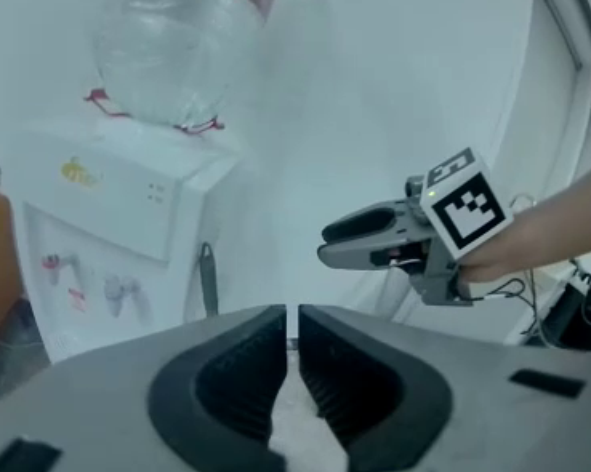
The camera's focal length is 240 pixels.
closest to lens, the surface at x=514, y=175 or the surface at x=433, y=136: surface at x=433, y=136
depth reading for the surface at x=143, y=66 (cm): 21.9
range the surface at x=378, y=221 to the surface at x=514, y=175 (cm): 140.5
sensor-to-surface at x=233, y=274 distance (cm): 81.1
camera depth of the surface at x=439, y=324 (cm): 116.3
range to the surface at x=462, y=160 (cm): 18.6
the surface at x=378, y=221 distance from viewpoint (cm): 28.3
